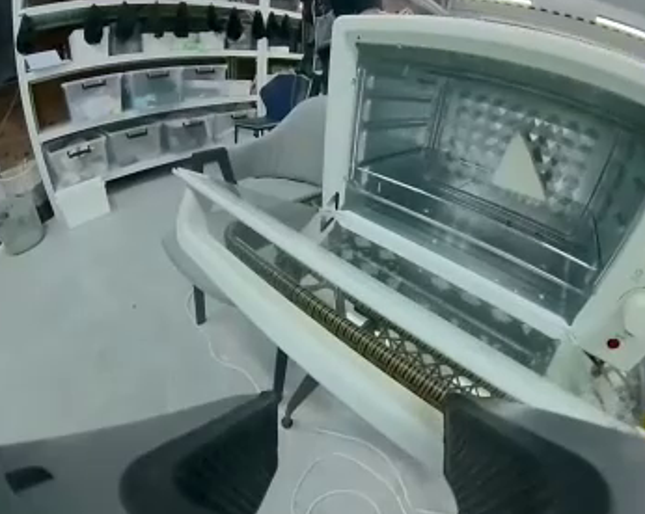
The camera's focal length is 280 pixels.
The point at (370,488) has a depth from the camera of 650 millimeters.
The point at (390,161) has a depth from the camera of 426 millimeters.
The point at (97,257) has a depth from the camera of 1481 millimeters.
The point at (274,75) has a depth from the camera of 2729 millimeters.
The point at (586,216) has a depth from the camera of 336 millimeters.
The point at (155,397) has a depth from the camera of 864 millimeters.
